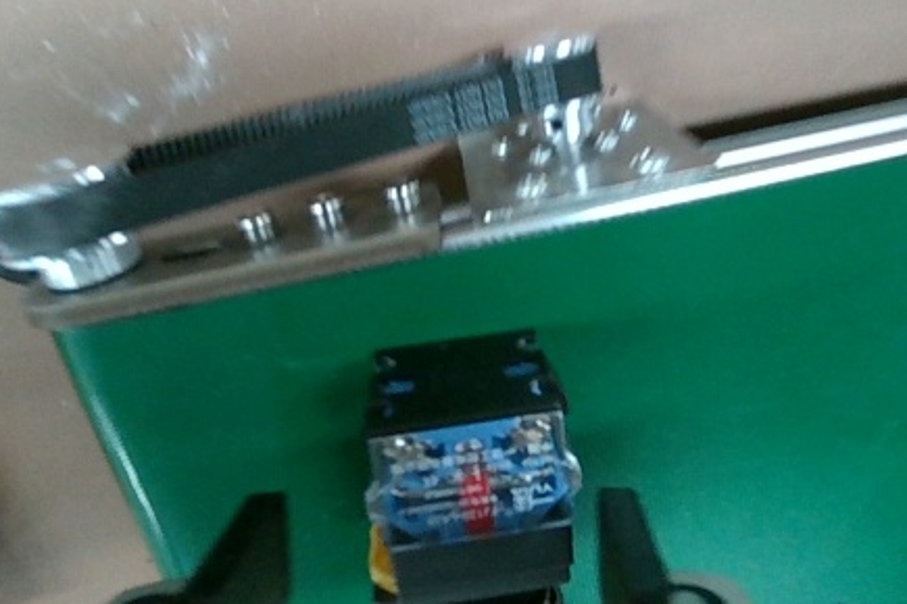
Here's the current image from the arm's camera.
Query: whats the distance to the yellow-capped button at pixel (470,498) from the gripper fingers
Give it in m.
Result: The yellow-capped button at pixel (470,498) lies roughly 0.041 meters from the fingertips.
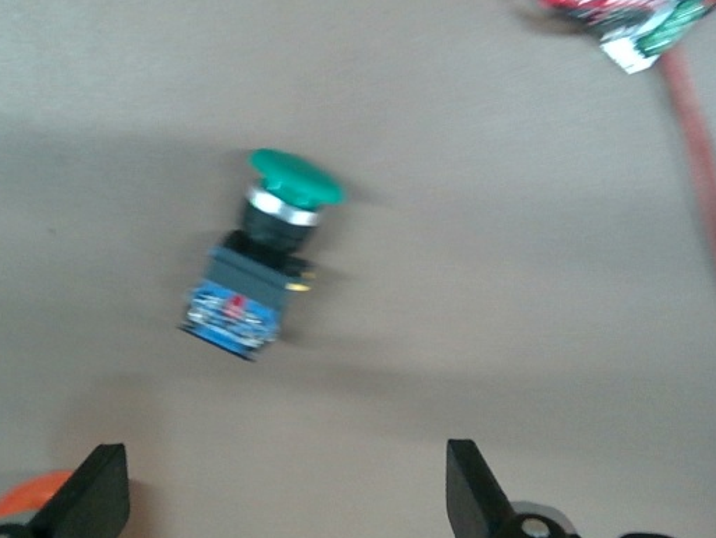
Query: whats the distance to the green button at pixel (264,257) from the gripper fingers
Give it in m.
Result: The green button at pixel (264,257) lies roughly 0.075 meters from the fingertips.
